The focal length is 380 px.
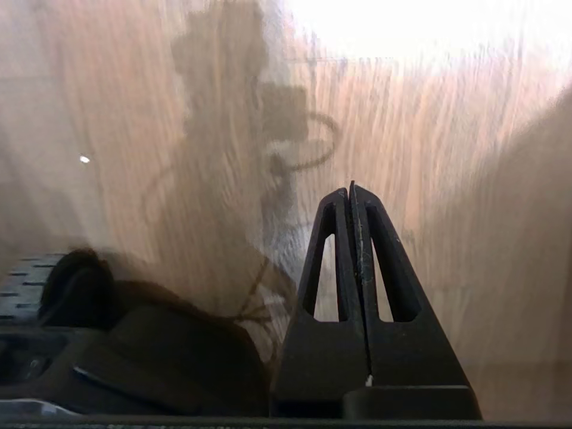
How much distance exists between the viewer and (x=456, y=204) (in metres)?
0.466

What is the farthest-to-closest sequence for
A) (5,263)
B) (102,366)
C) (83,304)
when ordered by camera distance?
1. (5,263)
2. (83,304)
3. (102,366)

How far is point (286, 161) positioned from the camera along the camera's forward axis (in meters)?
0.456

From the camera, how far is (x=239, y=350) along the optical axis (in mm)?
537

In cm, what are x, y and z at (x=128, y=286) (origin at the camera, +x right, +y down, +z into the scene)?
(-22.2, 10.1, 55.7)

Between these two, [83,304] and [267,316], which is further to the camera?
[267,316]

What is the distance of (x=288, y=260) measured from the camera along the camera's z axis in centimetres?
51.8

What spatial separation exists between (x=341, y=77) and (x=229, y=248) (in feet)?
0.846

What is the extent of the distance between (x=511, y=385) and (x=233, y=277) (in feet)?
1.582

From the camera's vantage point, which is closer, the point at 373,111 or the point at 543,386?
the point at 373,111

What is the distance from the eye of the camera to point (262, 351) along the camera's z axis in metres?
0.595

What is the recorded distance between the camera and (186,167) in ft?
1.538

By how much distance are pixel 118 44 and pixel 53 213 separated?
0.776 feet

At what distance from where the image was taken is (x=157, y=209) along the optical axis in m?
0.497

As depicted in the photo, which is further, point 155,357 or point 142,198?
point 142,198

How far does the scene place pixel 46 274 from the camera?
443 millimetres

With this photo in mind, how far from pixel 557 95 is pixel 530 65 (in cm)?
4.9

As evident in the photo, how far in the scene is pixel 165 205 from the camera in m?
0.494

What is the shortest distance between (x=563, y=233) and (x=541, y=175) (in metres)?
0.095

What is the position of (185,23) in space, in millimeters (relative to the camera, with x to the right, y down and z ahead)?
(-103, -195, 397)

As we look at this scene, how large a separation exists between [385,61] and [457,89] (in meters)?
0.087

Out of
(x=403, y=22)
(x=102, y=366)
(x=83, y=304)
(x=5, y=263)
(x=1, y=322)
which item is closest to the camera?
(x=102, y=366)

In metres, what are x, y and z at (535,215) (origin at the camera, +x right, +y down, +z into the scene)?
(0.317, 0.001, 0.464)
